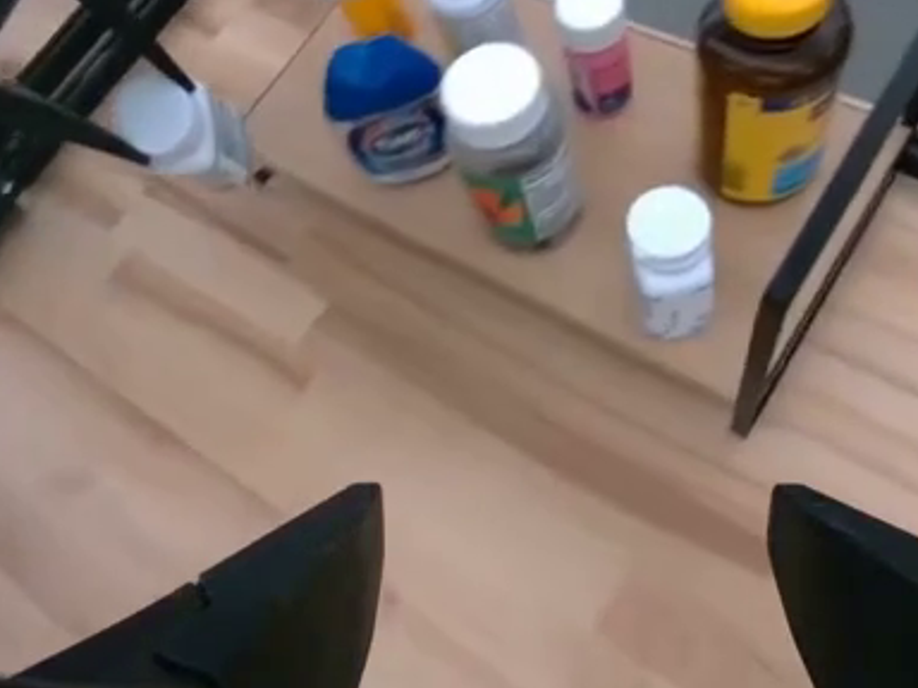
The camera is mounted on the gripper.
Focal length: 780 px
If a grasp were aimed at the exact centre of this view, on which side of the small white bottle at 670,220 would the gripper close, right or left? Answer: left
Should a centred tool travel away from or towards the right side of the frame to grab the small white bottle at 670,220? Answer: towards
